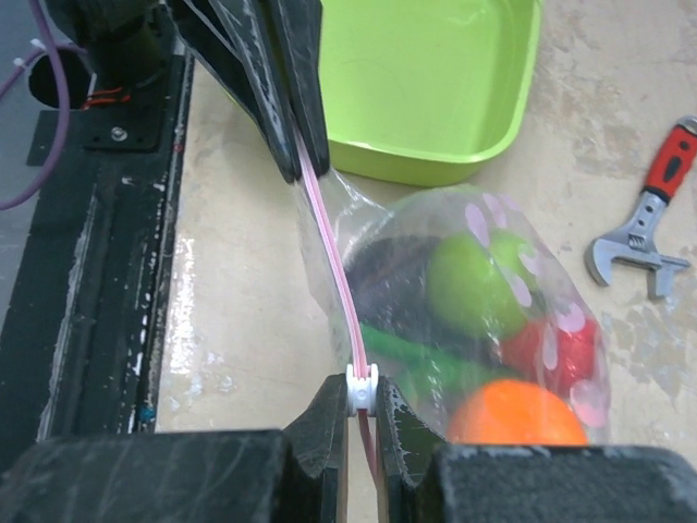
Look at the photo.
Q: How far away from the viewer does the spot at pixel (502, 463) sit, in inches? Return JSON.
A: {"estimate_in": 1.3}
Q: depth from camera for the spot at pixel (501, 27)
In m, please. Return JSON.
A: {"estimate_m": 0.555}
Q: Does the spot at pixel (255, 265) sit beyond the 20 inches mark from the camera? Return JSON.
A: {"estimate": false}
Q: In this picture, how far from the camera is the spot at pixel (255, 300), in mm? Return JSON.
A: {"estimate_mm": 417}
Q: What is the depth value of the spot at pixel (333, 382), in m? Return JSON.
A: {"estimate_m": 0.132}
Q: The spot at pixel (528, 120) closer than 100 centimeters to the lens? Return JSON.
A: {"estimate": true}
